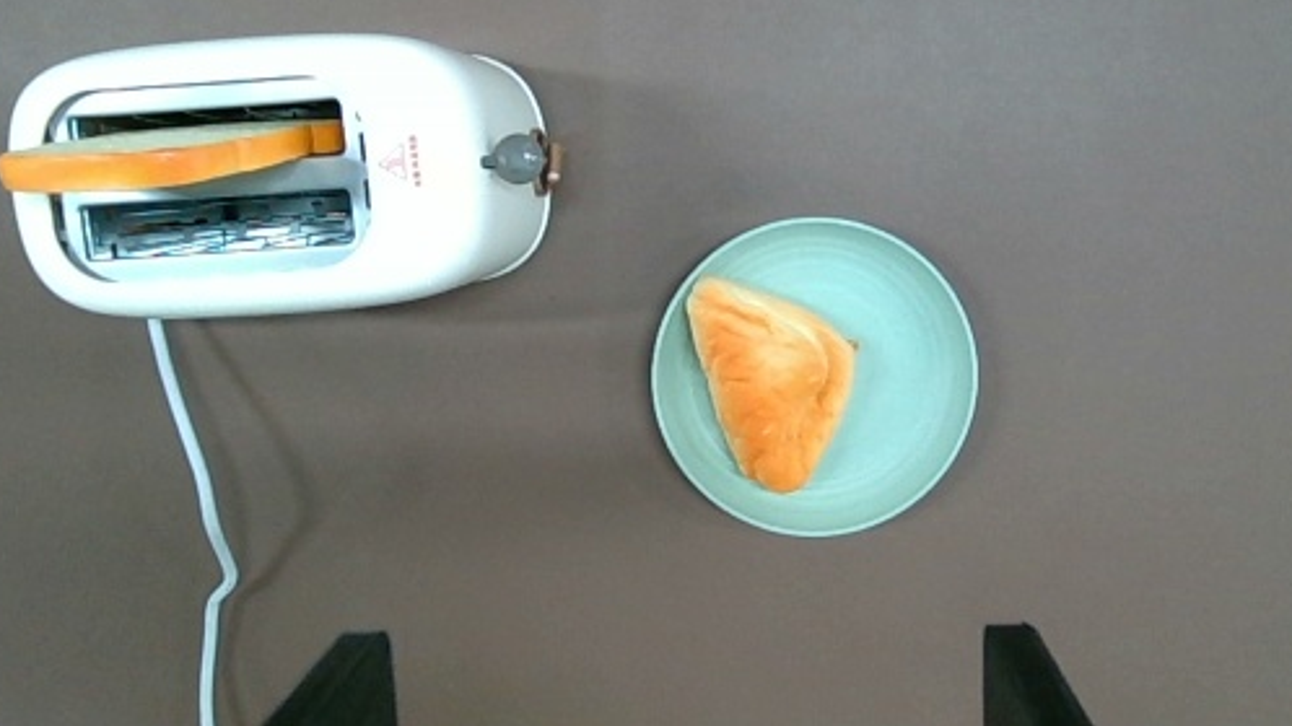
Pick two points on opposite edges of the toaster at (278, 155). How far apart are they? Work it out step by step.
True size ≈ 12.8 cm
Edge pixels: (271, 37), (288, 311)
Apparent size = sqrt((288 - 271)^2 + (311 - 37)^2) = 275 px
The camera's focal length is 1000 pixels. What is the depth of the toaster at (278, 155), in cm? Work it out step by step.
Distance = focal length * true size / apparent size = 1000 * 12.8 / 275 = 46.5 cm
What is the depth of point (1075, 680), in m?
0.653
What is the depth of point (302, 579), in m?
0.647
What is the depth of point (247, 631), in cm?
65.1
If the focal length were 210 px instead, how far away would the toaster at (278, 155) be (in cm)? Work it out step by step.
Distance = focal length * true size / apparent size = 210 * 12.8 / 275 = 9.8 cm
